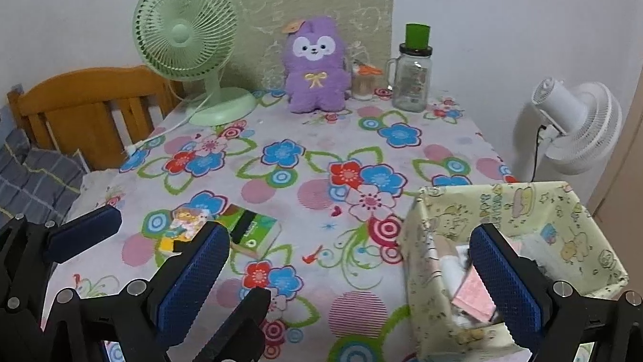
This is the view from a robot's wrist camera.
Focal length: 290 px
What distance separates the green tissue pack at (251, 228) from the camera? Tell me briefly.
The camera is separated from the green tissue pack at (251, 228) by 325 millimetres.
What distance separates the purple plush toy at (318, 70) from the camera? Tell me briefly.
The camera is separated from the purple plush toy at (318, 70) by 606 millimetres.
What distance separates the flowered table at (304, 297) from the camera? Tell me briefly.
The camera is separated from the flowered table at (304, 297) by 276 millimetres.
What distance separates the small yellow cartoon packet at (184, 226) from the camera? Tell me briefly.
The camera is separated from the small yellow cartoon packet at (184, 226) by 319 millimetres.
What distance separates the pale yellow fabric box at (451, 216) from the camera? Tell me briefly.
The camera is separated from the pale yellow fabric box at (451, 216) by 291 millimetres.
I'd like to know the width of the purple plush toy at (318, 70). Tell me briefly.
The purple plush toy at (318, 70) has a width of 134 millimetres.
